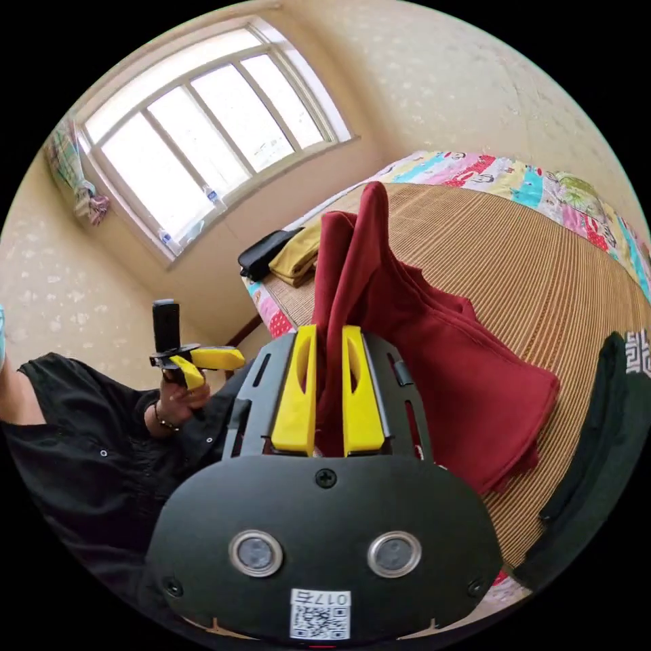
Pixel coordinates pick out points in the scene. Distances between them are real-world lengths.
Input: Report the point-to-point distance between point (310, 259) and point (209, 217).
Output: I get 154.5 centimeters.
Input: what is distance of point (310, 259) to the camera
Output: 62.0 centimeters or so.
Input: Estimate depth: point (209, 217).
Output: It's about 141.3 centimeters away.
